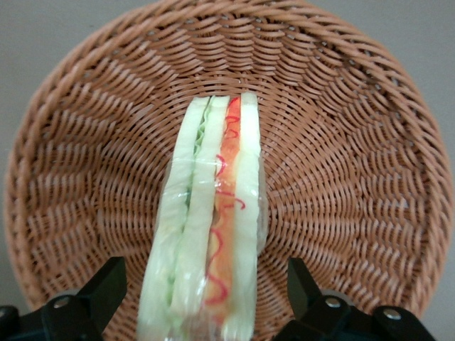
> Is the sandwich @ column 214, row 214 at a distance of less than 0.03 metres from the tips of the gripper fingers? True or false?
False.
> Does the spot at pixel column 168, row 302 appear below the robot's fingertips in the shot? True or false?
True.
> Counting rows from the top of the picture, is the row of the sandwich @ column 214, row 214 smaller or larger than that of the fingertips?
Smaller.
